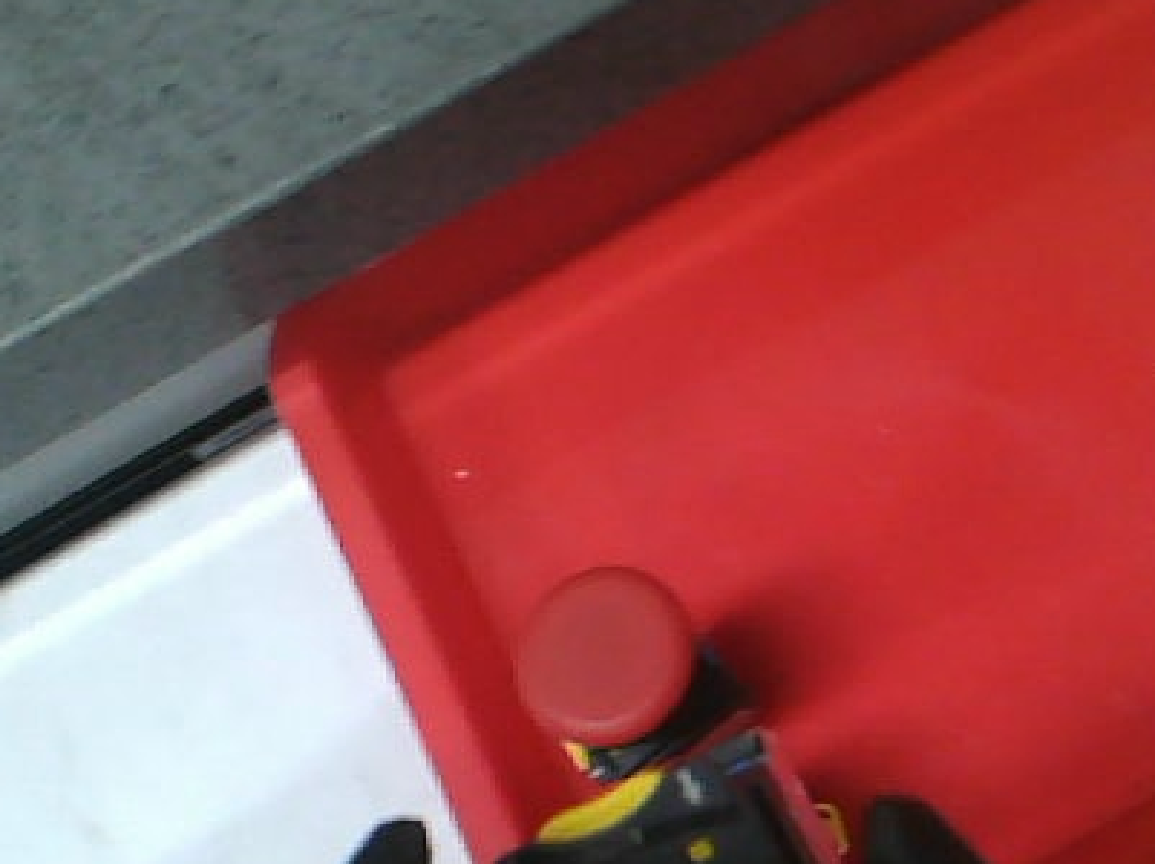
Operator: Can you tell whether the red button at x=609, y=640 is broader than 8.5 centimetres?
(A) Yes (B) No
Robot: (B) No
